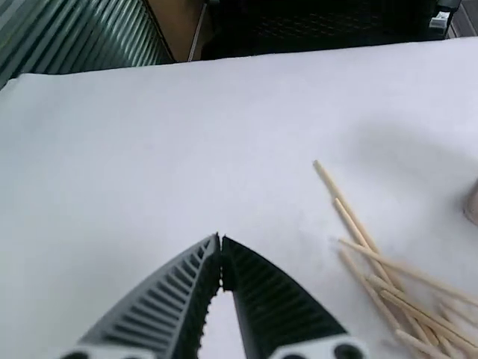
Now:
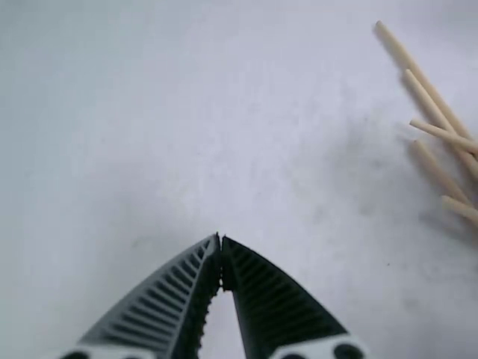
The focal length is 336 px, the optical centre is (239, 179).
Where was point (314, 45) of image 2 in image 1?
[274, 176]
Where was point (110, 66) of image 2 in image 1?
[122, 188]
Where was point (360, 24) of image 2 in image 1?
[303, 161]
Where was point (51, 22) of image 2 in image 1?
[67, 146]
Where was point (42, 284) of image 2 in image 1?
out of view
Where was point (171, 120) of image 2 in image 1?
[173, 234]
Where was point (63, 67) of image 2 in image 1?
[81, 187]
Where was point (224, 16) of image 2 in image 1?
[208, 150]
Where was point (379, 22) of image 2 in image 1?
[316, 161]
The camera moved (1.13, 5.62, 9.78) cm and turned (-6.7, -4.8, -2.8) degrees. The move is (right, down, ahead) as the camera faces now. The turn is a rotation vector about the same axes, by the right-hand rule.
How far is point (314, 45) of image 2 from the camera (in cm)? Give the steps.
Match in image 1: (274, 176)
Lens distortion: small
With the camera's turn undone = (274, 176) rotated by (6.7, 4.8, 2.8) degrees = (304, 139)
Disparity in y = 139 - 45 = 94 px
Pixels from centre = 139 - 179 = -40 px
Depth = (focal length · move down - pixels from centre · move ahead) / disparity = (336 · 5.62 - (-40) · 9.78) / 94 = (1888.32 - (-391.2)) / 94 = 2279.52 / 94 = 24.3 cm
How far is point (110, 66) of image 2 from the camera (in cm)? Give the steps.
Match in image 1: (122, 188)
Lens distortion: small
With the camera's turn undone = (122, 188) rotated by (6.7, 4.8, 2.8) degrees = (153, 144)
Disparity in y = 144 - 66 = 78 px
Pixels from centre = 144 - 179 = -35 px
Depth = (focal length · move down - pixels from centre · move ahead) / disparity = (336 · 5.62 - (-35) · 9.78) / 78 = (1888.32 - (-342.3)) / 78 = 2230.62 / 78 = 28.6 cm
